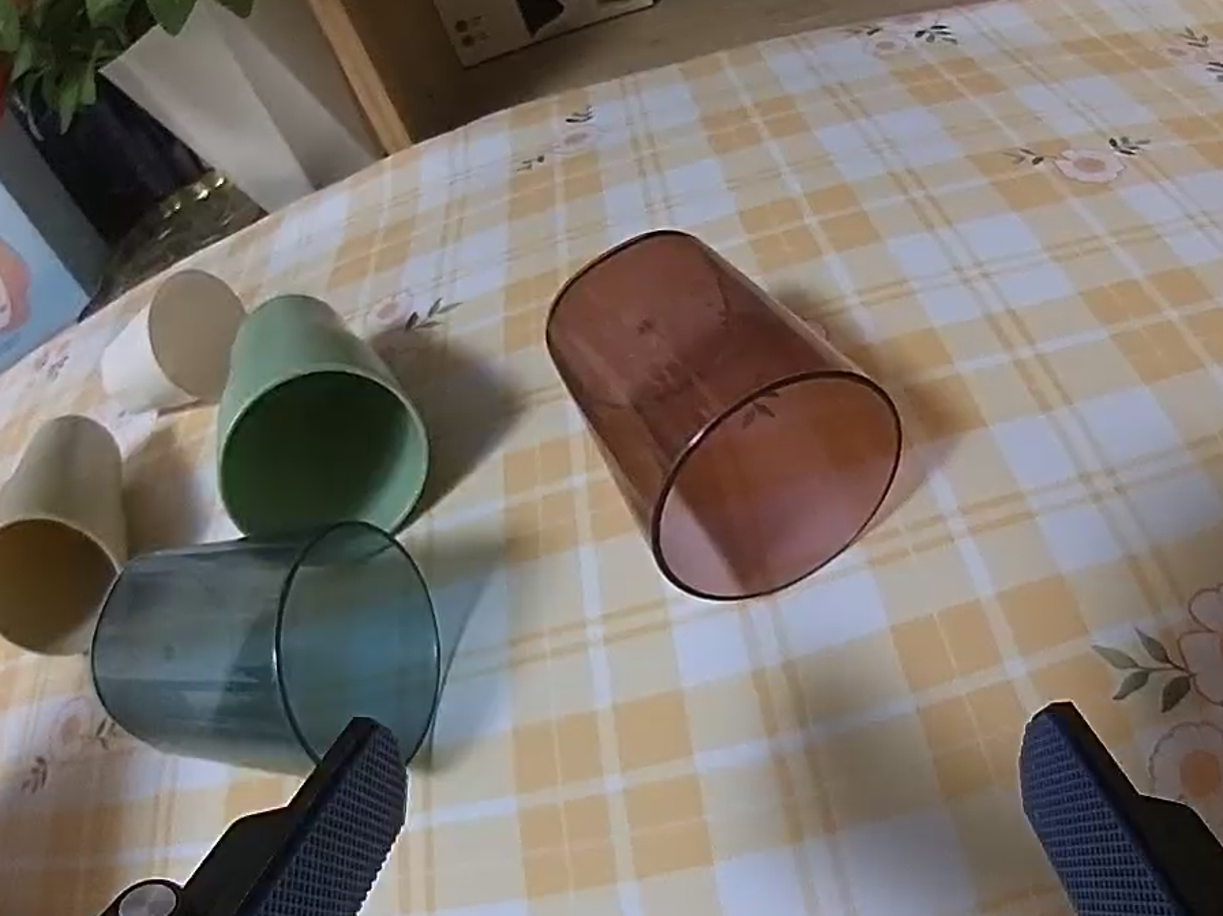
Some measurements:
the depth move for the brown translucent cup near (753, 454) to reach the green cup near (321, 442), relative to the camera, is farther
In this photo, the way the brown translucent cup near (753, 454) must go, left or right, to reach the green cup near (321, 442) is left.
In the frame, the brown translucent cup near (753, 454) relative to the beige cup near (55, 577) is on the right.
